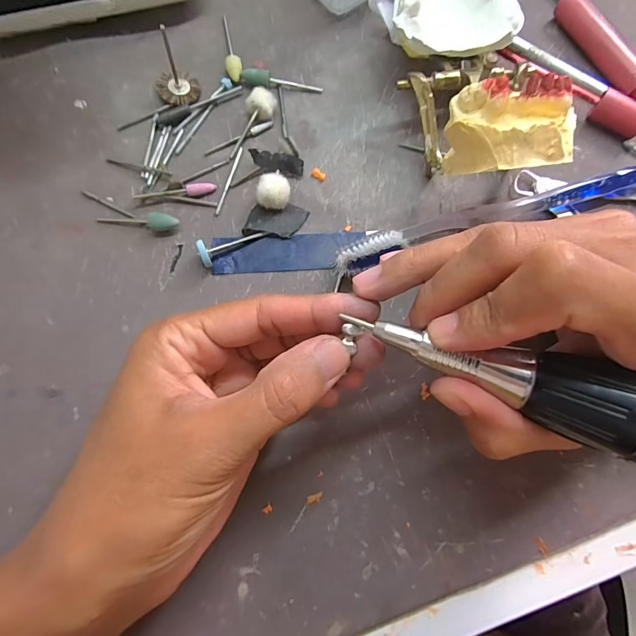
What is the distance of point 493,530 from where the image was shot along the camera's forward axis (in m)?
0.181

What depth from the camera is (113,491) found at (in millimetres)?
125

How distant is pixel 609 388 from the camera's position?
108 millimetres

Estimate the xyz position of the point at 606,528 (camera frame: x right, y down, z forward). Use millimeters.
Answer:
(138, 100, 180)

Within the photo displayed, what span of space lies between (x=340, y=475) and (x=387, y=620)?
0.207 ft

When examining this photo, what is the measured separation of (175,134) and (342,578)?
0.251 m

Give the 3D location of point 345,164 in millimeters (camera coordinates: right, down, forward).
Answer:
(17, -92, 225)

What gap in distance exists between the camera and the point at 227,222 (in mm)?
222

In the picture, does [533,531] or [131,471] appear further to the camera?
[533,531]

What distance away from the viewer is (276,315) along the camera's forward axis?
149 millimetres

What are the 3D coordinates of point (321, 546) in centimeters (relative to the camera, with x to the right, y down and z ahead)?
(0.3, 10.4, 18.6)

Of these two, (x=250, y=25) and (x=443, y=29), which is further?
(x=250, y=25)

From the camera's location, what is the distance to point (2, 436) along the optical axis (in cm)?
20.3

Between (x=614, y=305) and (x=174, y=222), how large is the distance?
202mm

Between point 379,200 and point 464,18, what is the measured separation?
0.372 feet

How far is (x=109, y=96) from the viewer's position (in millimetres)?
237

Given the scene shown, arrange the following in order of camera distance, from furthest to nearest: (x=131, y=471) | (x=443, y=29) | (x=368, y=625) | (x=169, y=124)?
(x=169, y=124) → (x=443, y=29) → (x=368, y=625) → (x=131, y=471)

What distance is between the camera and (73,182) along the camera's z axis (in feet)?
0.761

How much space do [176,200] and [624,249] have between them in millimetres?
212

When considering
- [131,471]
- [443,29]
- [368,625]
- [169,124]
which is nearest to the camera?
[131,471]

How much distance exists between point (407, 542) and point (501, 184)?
0.644 feet

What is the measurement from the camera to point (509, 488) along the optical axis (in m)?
0.185
